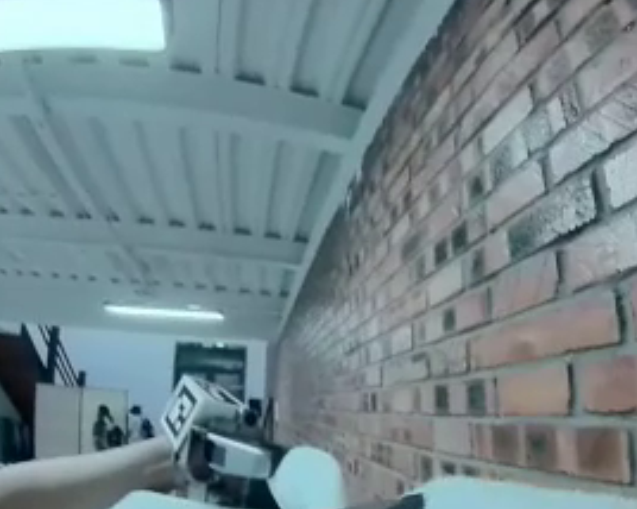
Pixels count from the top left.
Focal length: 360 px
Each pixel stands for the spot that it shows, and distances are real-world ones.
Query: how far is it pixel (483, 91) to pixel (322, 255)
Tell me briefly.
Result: Around 1.35 m.
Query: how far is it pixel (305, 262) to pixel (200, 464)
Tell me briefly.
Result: Around 2.16 m.
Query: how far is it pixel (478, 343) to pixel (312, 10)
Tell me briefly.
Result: Around 1.31 m.
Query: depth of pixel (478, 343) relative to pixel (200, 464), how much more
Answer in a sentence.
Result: Pixel (478, 343) is farther by 0.08 m.
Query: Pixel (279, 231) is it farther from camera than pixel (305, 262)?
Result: Yes
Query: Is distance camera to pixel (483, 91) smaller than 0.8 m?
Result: Yes
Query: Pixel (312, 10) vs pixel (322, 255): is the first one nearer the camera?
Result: Yes
